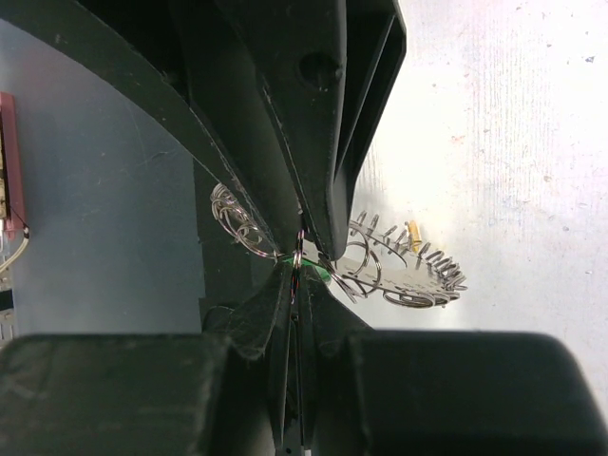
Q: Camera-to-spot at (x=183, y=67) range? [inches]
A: 3.2
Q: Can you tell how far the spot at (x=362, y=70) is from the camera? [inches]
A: 4.1
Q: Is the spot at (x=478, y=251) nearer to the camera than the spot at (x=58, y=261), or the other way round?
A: spot at (x=478, y=251)
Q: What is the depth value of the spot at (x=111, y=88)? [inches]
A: 18.9
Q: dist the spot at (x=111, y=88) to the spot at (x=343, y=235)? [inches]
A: 18.5
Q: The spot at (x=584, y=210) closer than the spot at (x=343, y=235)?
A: no
